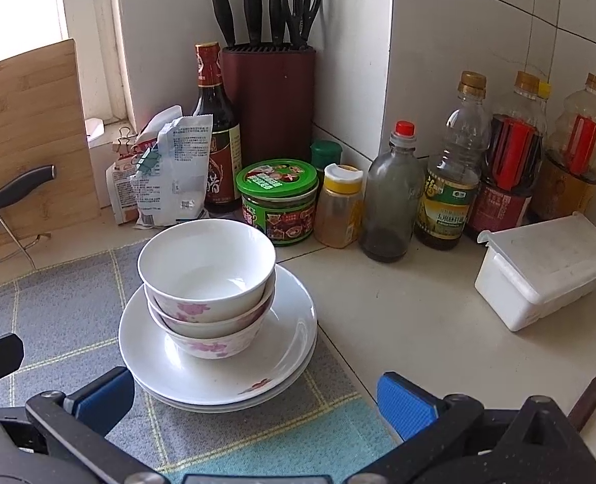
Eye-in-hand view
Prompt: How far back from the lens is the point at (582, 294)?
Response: 43.4 cm

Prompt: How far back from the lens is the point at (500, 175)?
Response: 45.9 cm

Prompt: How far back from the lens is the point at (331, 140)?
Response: 49.7 cm

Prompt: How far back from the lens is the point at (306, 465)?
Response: 25.9 cm

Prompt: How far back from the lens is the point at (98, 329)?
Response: 35.7 cm

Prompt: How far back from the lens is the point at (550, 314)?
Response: 41.3 cm

